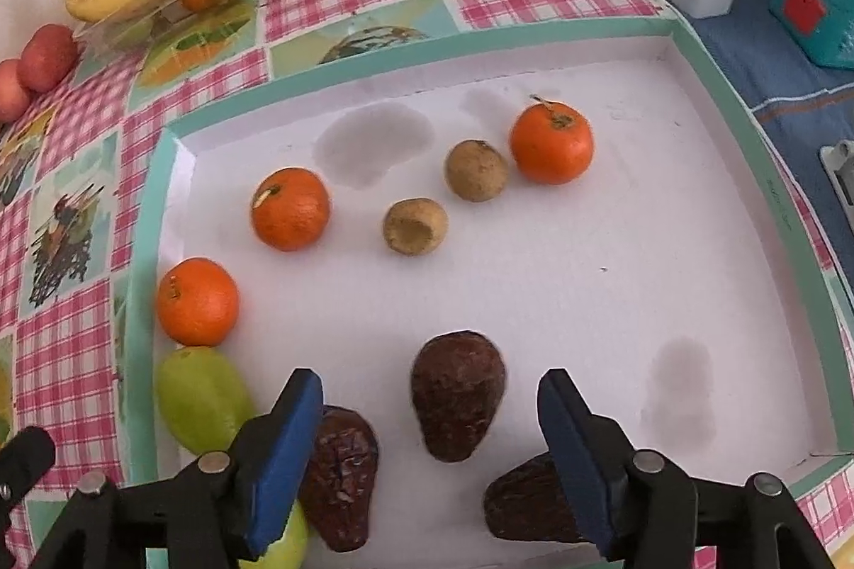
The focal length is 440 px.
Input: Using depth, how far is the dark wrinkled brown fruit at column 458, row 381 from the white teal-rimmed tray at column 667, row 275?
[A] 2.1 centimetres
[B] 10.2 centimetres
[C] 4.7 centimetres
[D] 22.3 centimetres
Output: [B]
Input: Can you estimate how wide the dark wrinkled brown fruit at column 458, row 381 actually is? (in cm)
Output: 2.9 centimetres
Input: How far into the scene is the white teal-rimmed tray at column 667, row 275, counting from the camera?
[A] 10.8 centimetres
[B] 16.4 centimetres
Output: [B]
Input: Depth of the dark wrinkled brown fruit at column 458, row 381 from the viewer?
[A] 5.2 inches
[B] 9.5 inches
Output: [A]
